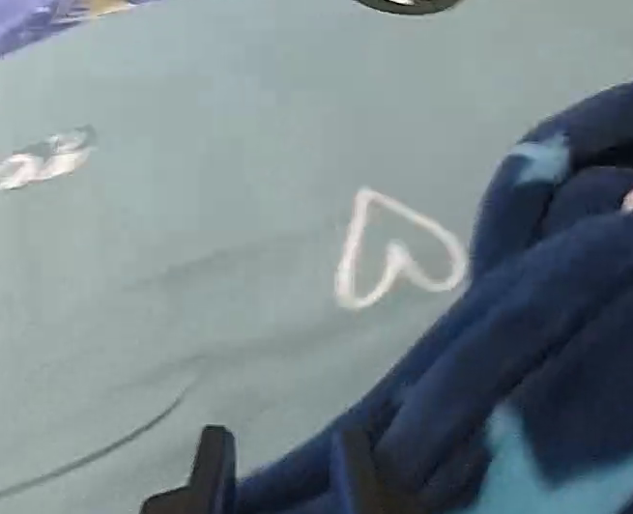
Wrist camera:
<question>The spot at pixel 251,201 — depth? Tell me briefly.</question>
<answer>21.4 cm, roughly.</answer>
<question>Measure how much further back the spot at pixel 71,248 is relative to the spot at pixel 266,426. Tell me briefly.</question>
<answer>5.5 cm behind.</answer>
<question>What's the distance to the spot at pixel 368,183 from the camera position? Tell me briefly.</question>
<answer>21.2 cm from the camera.</answer>
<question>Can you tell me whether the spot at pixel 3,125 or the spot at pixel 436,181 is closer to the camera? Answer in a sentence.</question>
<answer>Pretty sure it's the spot at pixel 436,181.</answer>
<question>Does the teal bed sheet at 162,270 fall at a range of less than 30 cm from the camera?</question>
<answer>Yes.</answer>
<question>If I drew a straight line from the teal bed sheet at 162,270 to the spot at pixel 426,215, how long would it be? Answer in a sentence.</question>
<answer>The distance is about 9.1 cm.</answer>
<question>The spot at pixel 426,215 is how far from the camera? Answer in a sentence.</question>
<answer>The camera is 19.7 cm from the spot at pixel 426,215.</answer>
